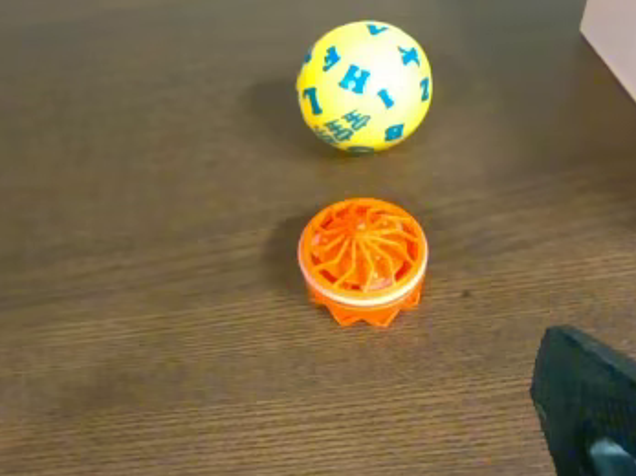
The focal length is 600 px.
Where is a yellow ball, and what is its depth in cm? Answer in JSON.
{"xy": [363, 77], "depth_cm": 26.8}
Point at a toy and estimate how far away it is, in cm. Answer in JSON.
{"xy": [363, 244], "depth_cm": 24.2}
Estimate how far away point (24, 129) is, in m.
0.377
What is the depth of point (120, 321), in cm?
26.5
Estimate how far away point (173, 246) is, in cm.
29.0
